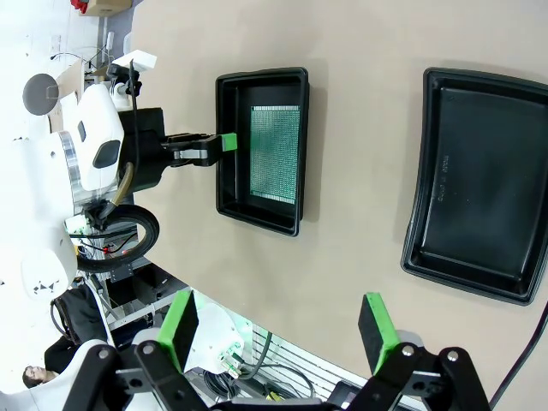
<question>I want to know how far the bare tray located at (479,184) is from the BCB located at (276,153). [inches] Number only.</question>
<answer>9.4</answer>
<question>From where this photo was taken, how far away is the BCB located at (276,153) in inches? Number only.</question>
<answer>14.9</answer>
<question>Which is closest to the camera between the point at (44,247) and the bare tray located at (479,184)?</question>
<answer>point at (44,247)</answer>
<question>Camera distance of the point at (139,48) in inches? Number only.</question>
<answer>20.8</answer>
